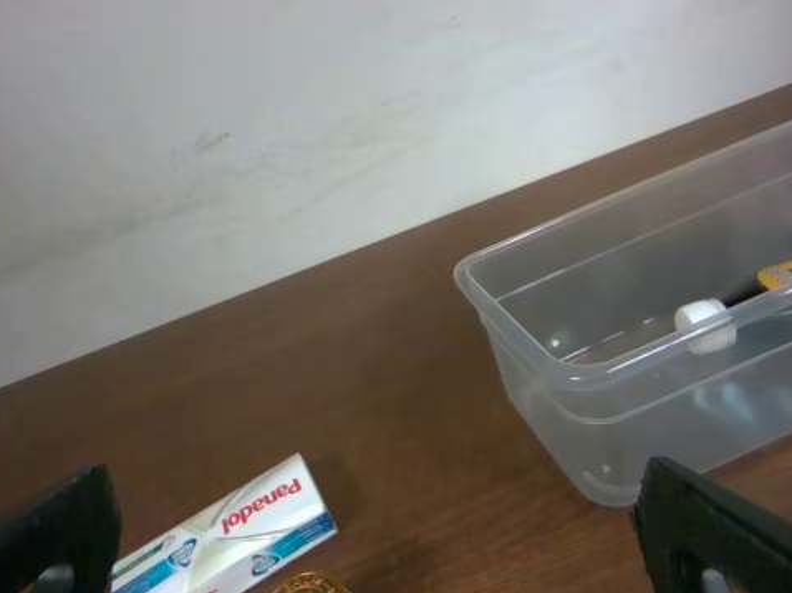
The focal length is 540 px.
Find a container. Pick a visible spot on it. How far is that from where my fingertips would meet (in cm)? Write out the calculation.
Where the fingertips would meet: pixel (377, 490), depth ≈ 9.5 cm
Container: pixel (577, 287), depth ≈ 31.8 cm
Ahead = object depth - fingertip depth = 31.8 - 9.5 = 22.3 cm
Right of the fingertips ≈ 11.6 cm
Down from the fingertips ≈ -4.1 cm
Distance = sqrt(ahead^2 + right^2 + down^2) = sqrt(22.3^2 + 11.6^2 + (-4.1)^2) = 25.5 cm
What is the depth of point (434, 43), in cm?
55.2
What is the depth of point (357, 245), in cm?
63.2
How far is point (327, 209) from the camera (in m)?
0.61
